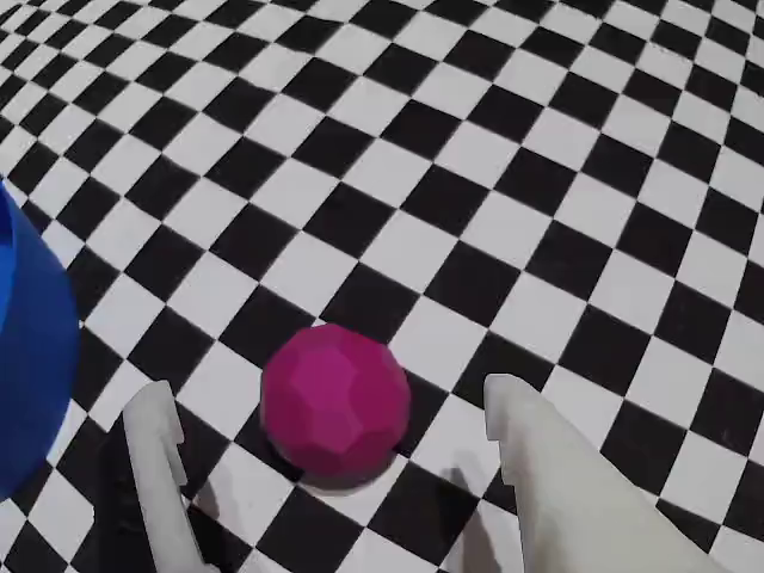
A grasp on the pink ball at (336, 399) requires a jaw opening of about 1.3 in.
